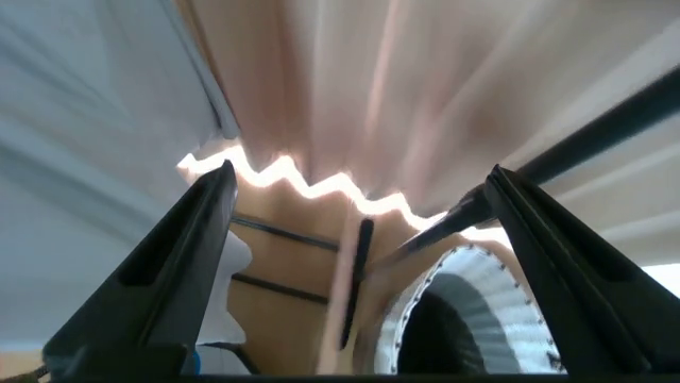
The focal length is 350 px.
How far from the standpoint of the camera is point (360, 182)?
1008 mm

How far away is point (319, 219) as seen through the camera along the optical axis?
1.07 metres

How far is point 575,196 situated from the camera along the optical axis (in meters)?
0.77

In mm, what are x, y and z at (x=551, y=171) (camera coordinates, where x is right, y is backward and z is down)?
(114, -185, -11)

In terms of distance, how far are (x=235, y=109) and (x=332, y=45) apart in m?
0.28

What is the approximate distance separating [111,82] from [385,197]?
0.86 meters

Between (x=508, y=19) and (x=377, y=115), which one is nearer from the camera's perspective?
(x=508, y=19)

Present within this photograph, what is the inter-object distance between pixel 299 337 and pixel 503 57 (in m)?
0.86

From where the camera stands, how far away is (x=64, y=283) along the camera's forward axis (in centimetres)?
24.9

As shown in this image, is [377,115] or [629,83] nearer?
[629,83]

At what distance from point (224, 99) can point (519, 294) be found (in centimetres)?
65.4

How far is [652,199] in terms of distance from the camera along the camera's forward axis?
68.6 centimetres

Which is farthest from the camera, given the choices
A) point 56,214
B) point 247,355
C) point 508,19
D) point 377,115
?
point 247,355

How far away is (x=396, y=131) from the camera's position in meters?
0.67

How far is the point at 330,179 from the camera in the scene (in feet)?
3.49

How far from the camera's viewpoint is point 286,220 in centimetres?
105.9

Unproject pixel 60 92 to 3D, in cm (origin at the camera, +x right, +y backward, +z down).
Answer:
(-19.7, -23.8, -7.1)

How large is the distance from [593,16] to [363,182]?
68.4cm

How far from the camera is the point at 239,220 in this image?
40.81 inches

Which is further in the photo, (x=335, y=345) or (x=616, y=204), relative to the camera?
(x=335, y=345)

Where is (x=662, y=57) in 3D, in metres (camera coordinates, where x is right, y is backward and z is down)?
(0.378, -0.404, -0.159)

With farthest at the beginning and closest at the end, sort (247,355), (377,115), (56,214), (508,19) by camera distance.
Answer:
(247,355) > (377,115) > (508,19) > (56,214)

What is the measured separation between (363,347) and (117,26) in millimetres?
927
